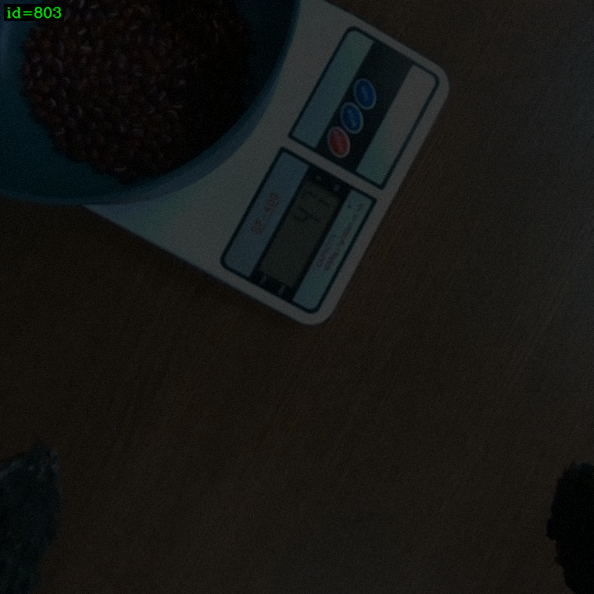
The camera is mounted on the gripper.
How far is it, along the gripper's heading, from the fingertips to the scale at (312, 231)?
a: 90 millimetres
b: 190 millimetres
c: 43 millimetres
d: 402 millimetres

b

